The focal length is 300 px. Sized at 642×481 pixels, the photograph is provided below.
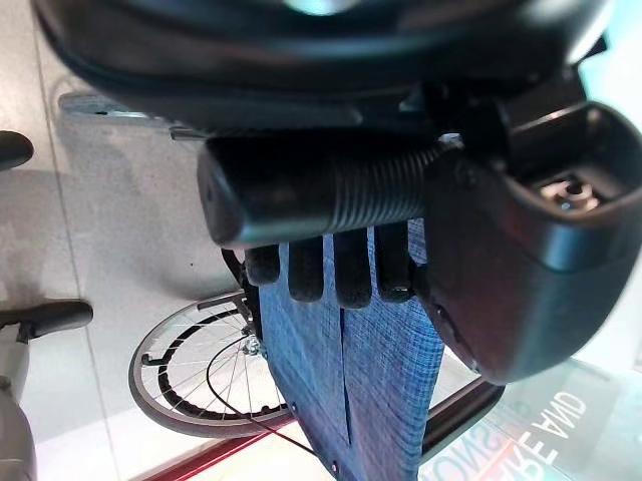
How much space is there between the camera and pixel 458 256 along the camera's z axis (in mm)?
68

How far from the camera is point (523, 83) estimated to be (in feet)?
0.169

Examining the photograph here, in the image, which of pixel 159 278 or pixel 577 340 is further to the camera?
pixel 159 278

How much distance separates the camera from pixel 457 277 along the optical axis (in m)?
0.071

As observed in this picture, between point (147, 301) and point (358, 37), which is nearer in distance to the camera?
point (358, 37)

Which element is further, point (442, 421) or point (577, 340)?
point (442, 421)

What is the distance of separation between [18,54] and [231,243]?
2.251 ft

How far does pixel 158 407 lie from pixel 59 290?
13.21 inches

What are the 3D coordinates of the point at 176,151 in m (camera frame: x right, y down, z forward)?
(-0.345, -0.213, 0.660)

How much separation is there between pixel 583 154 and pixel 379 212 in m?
0.044

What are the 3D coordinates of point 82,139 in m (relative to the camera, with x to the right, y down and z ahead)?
(-0.469, -0.204, 0.563)

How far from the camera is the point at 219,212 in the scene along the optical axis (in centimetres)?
7.4

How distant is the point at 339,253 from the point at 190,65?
88 millimetres

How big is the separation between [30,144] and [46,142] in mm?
23

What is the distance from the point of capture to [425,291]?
9.9 centimetres

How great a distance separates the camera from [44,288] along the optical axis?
0.608 m

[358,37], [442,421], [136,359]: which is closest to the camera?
[358,37]

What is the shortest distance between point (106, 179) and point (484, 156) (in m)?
0.743

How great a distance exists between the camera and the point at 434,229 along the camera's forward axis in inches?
2.95

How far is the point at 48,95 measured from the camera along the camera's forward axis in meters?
0.510

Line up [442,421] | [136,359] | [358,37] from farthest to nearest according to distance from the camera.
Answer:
[136,359]
[442,421]
[358,37]

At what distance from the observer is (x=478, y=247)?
0.199 feet

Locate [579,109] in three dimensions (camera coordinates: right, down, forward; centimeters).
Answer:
(4.2, -2.4, 5.2)
